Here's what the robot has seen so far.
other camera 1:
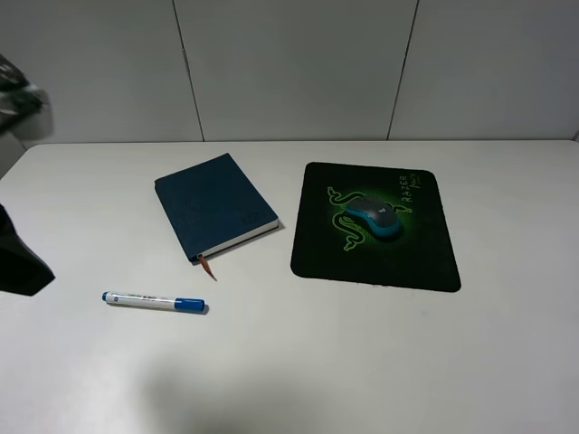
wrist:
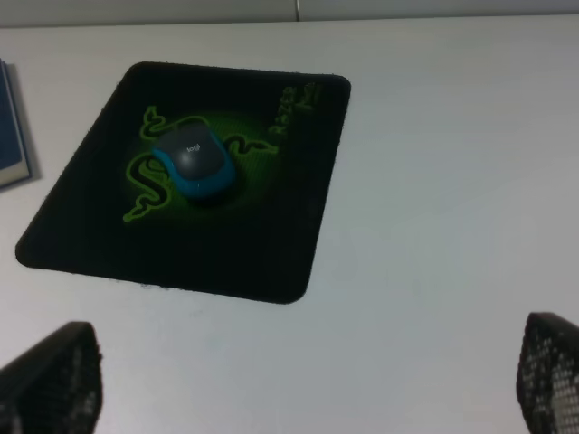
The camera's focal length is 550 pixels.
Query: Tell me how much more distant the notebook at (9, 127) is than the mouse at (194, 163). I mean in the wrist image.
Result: about 8.1 cm
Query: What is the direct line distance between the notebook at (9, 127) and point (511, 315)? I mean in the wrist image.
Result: about 48.4 cm
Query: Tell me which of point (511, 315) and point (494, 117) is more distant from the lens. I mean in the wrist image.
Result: point (494, 117)
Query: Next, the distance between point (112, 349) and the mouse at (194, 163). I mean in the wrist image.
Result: about 16.2 cm
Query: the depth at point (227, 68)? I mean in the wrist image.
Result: about 59.9 cm
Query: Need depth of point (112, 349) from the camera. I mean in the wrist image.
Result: about 40.3 cm
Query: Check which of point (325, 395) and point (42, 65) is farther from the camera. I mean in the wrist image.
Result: point (42, 65)
